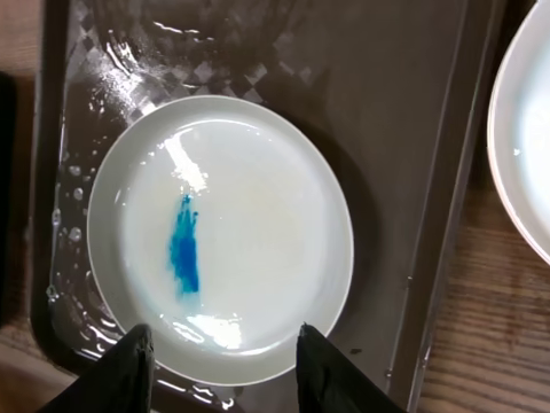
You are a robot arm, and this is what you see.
Say whether the plain white plate at (549, 138) is less than 30 cm from the pincer tips. yes
